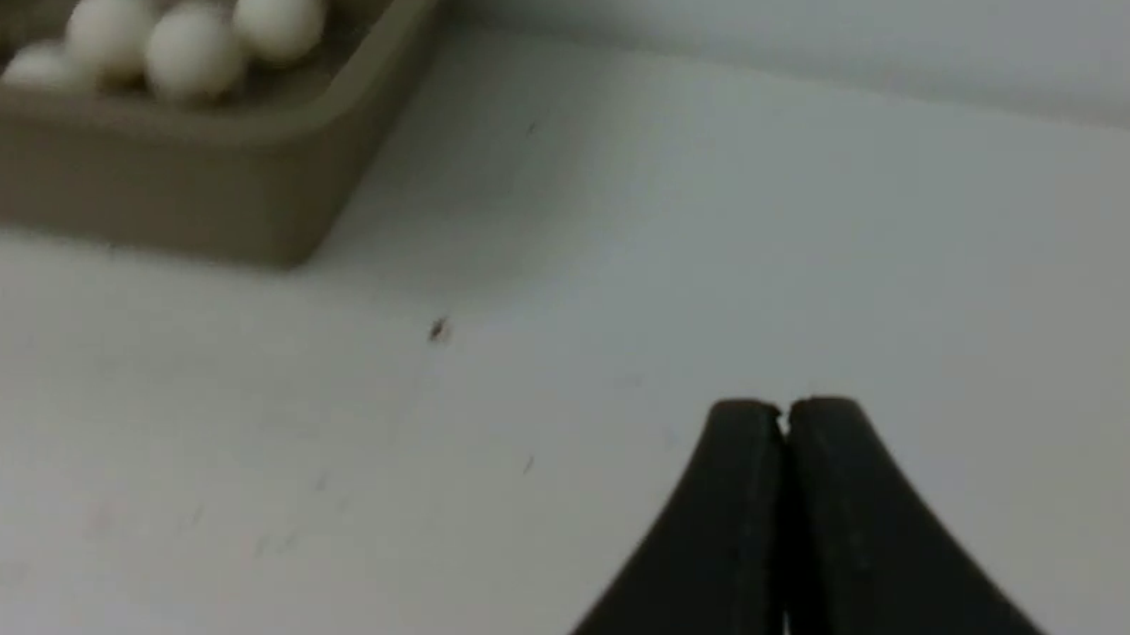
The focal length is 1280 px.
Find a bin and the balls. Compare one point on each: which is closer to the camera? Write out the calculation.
Bin: at (163, 190), depth ≈ 48.1 cm
Balls: at (194, 50), depth ≈ 57.3 cm
Depths: 48.1 < 57.3
Closer: bin
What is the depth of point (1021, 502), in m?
0.463
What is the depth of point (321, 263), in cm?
52.5
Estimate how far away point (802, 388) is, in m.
0.497
